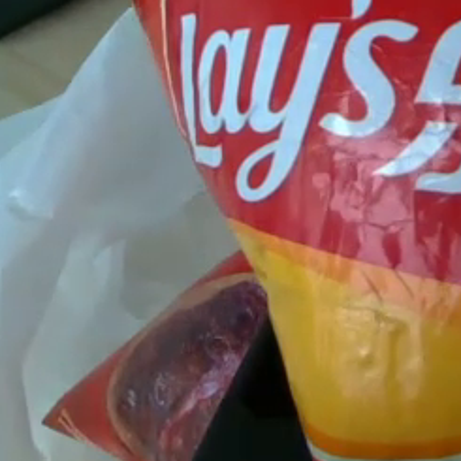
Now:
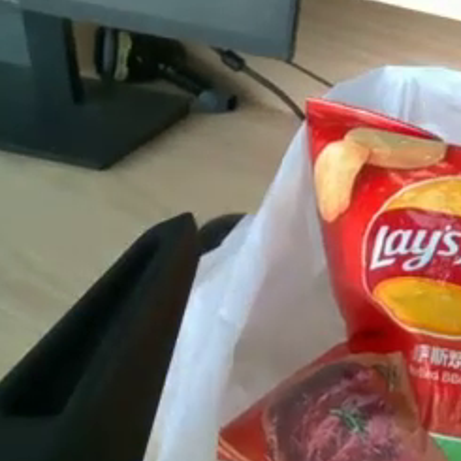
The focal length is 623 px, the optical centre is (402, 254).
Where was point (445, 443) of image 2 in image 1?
hidden
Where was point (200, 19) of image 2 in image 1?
out of view
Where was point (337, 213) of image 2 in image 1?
hidden
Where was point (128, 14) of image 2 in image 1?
out of view
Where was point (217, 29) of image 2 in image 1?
out of view
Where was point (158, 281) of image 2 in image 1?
on the gripper
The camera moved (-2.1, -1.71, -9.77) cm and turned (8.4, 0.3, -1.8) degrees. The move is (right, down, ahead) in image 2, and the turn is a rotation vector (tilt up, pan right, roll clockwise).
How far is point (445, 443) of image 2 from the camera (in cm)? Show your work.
Same point in image 1: hidden, so can't triangulate
Depth by eye ≈ 22.3 cm
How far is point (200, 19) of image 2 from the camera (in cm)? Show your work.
Same point in image 1: out of view, so can't triangulate
Depth by eye ≈ 51.9 cm
